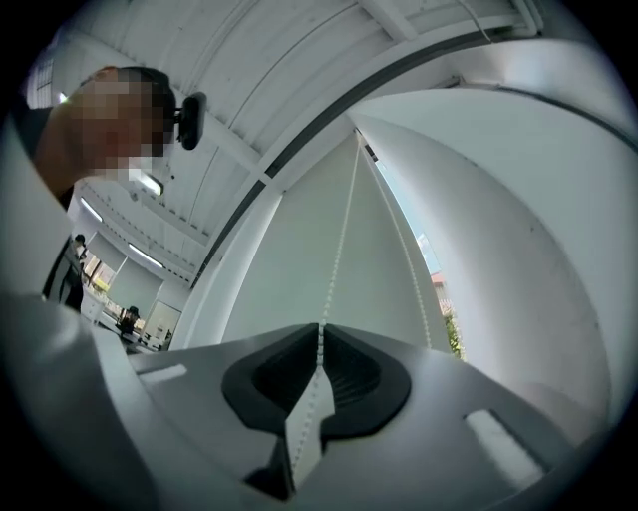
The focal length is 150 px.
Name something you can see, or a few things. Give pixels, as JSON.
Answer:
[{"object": "chain", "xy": [342, 236]}]

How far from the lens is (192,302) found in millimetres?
1570

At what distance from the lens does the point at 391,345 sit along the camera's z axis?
6.7cm

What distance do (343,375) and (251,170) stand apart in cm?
156.6

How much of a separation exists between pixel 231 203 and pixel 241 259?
113.7 cm

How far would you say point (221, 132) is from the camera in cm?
99.0

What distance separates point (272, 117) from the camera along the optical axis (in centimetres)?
101.1

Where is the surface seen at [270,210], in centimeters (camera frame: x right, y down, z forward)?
(-39.1, -30.8, 105.3)

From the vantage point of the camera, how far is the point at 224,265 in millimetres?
667

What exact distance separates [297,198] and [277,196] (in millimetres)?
432

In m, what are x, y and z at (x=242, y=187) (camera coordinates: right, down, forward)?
(-0.822, -0.658, 1.354)

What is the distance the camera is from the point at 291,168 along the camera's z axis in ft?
3.680

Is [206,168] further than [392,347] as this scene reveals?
Yes

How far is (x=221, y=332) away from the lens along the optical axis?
1.737ft

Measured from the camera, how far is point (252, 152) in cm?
120.1

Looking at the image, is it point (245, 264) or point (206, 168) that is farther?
point (206, 168)

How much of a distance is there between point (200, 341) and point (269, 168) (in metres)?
1.422

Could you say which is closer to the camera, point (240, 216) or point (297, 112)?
point (297, 112)
